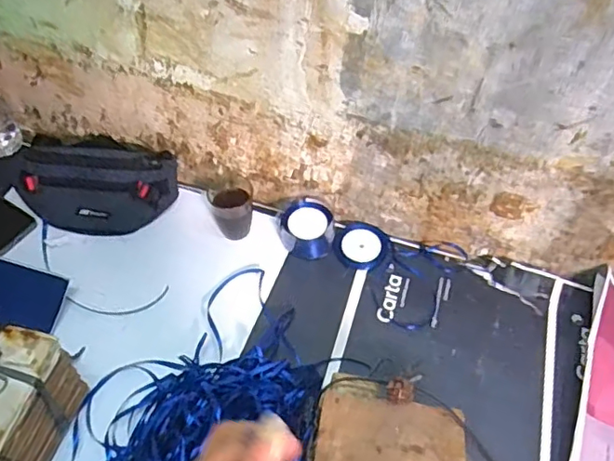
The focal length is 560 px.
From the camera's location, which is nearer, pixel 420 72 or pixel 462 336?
pixel 420 72

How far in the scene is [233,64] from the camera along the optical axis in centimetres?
73.9

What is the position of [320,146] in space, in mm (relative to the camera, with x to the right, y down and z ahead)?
(20, -123, 813)

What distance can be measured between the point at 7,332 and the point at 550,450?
0.662 m

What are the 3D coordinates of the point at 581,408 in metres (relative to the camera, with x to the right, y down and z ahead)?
(0.352, 0.228, 0.710)

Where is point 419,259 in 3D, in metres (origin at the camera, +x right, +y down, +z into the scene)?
(0.174, 0.046, 0.863)

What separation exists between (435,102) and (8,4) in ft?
2.059

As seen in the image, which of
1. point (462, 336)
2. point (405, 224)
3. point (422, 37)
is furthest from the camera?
point (405, 224)

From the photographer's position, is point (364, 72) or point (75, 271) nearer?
point (364, 72)

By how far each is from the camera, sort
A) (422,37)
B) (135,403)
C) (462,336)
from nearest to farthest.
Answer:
1. (422,37)
2. (135,403)
3. (462,336)

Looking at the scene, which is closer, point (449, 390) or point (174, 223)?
point (449, 390)

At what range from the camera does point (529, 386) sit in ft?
2.464

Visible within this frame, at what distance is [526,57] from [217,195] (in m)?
0.458

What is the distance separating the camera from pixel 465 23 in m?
0.597

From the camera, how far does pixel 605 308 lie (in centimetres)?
80.3

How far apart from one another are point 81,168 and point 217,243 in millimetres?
239

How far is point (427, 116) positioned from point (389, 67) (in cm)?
8.4

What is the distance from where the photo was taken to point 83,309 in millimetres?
792

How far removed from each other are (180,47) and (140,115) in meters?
0.175

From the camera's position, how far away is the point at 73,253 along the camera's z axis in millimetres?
866

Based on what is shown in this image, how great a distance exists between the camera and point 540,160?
70.4 centimetres

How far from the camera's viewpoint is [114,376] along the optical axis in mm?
735

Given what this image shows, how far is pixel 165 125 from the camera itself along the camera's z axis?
0.881 meters
